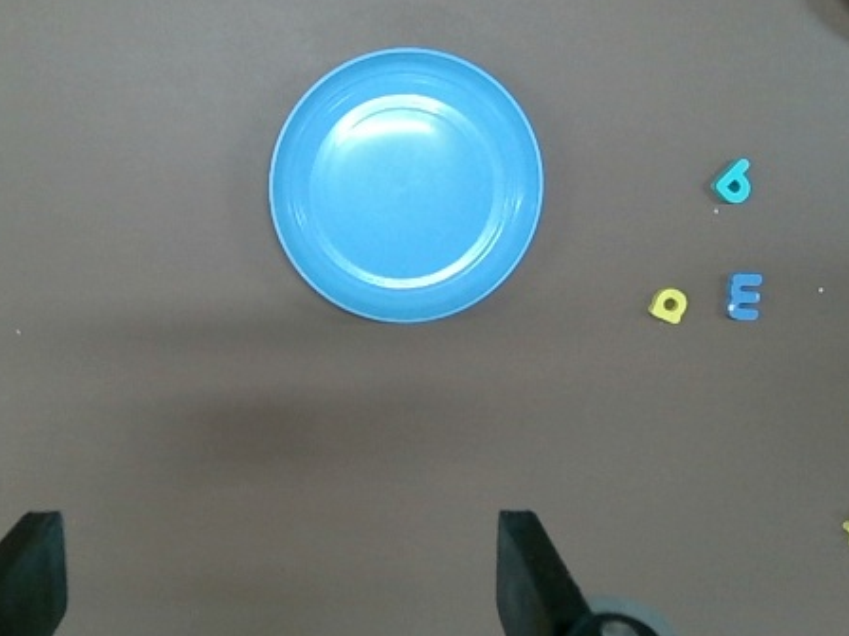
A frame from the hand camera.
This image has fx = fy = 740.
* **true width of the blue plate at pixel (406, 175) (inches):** 8
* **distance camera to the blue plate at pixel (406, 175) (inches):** 21
